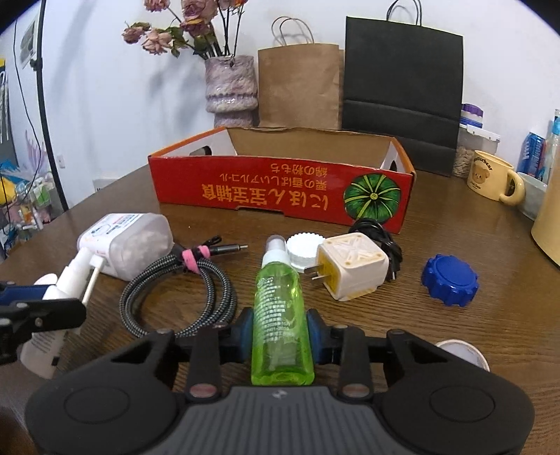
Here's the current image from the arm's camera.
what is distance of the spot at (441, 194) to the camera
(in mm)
It's about 370 mm away.
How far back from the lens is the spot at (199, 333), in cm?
It's about 8.7 cm away.
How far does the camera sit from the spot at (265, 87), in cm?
55.1 cm from the camera.
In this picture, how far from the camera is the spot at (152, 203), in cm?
The depth is 34.6 cm.
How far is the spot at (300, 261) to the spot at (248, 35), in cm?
Best guess: 66.6 cm.
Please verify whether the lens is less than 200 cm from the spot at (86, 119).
Yes
